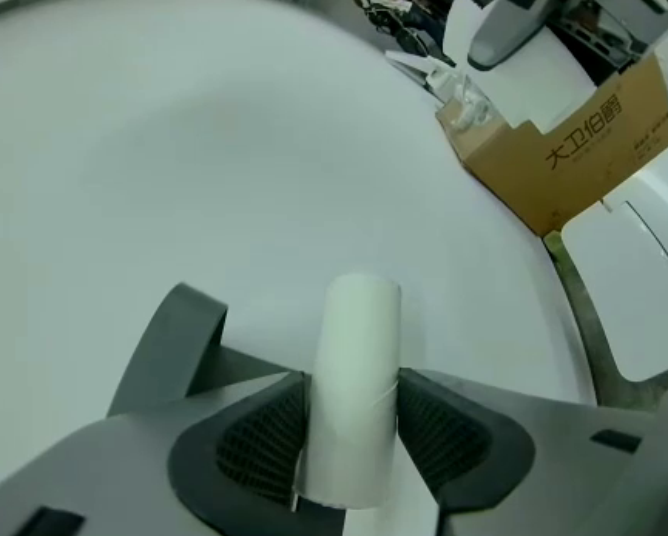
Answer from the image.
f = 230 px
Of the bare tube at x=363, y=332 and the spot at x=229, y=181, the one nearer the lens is the bare tube at x=363, y=332.
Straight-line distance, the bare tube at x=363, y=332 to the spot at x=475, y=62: 20.8 centimetres.
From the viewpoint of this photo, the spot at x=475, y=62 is 12.2 centimetres away.
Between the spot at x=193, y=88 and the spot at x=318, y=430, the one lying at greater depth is the spot at x=193, y=88.
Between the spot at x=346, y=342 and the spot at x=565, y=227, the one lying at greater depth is the spot at x=565, y=227.
